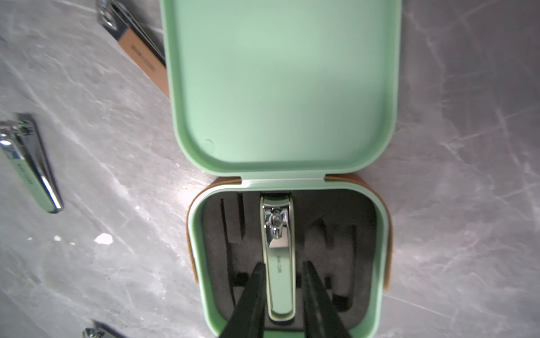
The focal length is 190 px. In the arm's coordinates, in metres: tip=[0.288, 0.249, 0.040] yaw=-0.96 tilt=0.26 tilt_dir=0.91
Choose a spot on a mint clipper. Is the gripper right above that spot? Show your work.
Mint clipper: at (277, 234)
Spot straight below the gripper: (277, 253)
Gap right in the image ~ 0.000 m
Gap up in the image ~ 0.012 m
Image right, in the arm's axes = (cos(yaw), sin(yaw)) = (cos(-0.96), sin(-0.96)) = (0.574, -0.819)
Image up, in the arm's axes = (-sin(yaw), cos(yaw)) = (0.819, 0.574)
Move = gap right * image right + gap up * image up = 0.000 * (0.574, -0.819) + 0.012 * (0.819, 0.574) = (0.010, 0.007) m
Goal = tip + move = (0.288, 0.249) + (0.010, 0.007) = (0.298, 0.256) m
Distance to move = sqrt(0.010**2 + 0.007**2) = 0.012 m
Lined up (within 0.02 m)? 0.012 < 0.02, so yes
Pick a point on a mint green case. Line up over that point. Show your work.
Mint green case: at (281, 88)
Spot straight below the gripper: (277, 253)
Gap right in the image ~ 0.001 m
Gap up in the image ~ 0.085 m
Image right, in the arm's axes = (cos(yaw), sin(yaw)) = (cos(-0.96), sin(-0.96)) = (0.574, -0.819)
Image up, in the arm's axes = (-sin(yaw), cos(yaw)) = (0.819, 0.574)
Move = gap right * image right + gap up * image up = 0.001 * (0.574, -0.819) + 0.085 * (0.819, 0.574) = (0.070, 0.048) m
Goal = tip + move = (0.288, 0.249) + (0.070, 0.048) = (0.358, 0.297) m
Distance to move = sqrt(0.070**2 + 0.048**2) = 0.085 m
Lined up before the move (within 0.02 m)? 0.085 >= 0.02, so no
